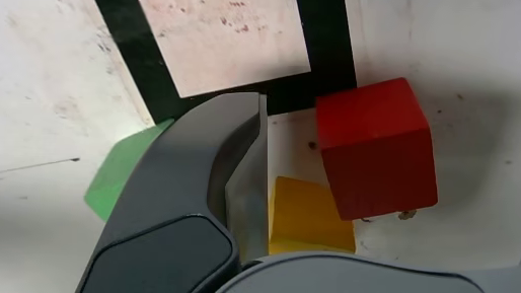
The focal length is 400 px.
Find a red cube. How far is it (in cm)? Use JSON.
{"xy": [375, 146], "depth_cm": 13.5}
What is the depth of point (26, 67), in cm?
17.8
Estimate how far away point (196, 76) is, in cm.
17.3
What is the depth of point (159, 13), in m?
0.157
